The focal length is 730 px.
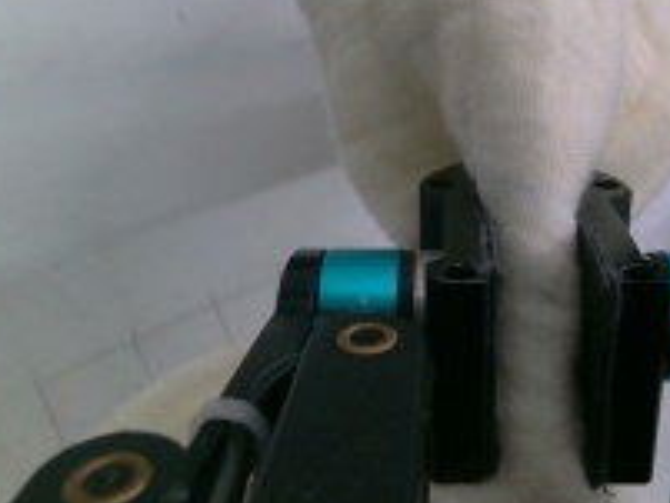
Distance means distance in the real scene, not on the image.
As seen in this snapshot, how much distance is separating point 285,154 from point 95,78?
49 millimetres

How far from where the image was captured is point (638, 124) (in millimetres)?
121

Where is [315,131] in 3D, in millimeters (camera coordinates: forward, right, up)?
(204, -5, 34)

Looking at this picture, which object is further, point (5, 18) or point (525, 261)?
point (5, 18)

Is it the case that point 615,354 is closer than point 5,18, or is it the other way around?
point 615,354

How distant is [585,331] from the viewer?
8.4cm

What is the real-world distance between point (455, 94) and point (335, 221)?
10.5 centimetres

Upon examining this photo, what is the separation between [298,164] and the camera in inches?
7.77

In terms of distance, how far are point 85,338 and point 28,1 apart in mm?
77

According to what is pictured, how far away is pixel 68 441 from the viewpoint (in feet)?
0.487

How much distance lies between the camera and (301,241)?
0.190 metres

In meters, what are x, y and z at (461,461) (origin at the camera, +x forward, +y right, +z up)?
(0.083, 0.015, -0.024)

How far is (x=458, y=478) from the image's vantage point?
0.084 meters

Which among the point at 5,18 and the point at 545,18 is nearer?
the point at 545,18

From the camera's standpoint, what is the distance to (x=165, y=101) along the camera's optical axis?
181 millimetres

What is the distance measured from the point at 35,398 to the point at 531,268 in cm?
10.3

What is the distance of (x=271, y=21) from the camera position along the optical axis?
20.7 centimetres

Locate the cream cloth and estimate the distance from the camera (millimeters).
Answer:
(498, 8), 91 millimeters
